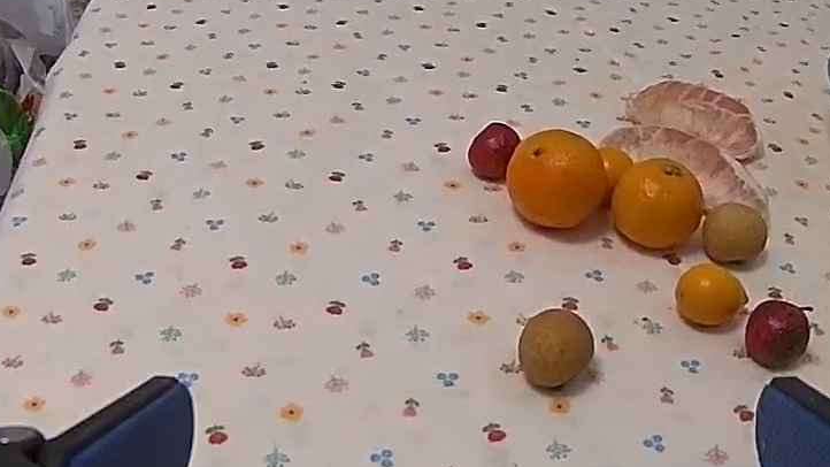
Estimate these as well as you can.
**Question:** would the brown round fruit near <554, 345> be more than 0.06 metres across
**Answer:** No

